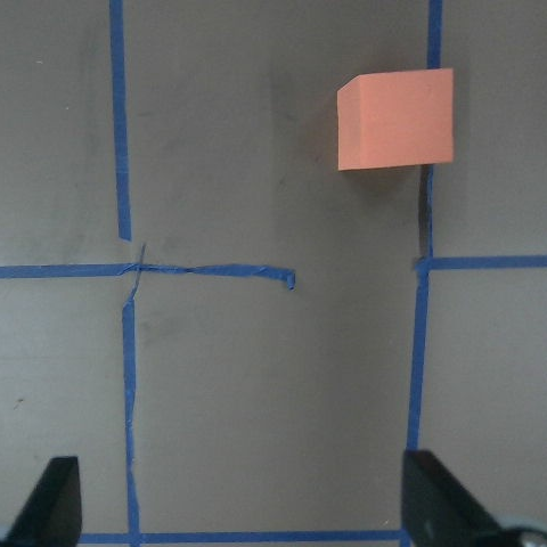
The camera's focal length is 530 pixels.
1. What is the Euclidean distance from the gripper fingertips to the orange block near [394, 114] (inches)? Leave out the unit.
10.8
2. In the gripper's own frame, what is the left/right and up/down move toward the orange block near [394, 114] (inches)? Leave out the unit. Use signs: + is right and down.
4.5, -5.6
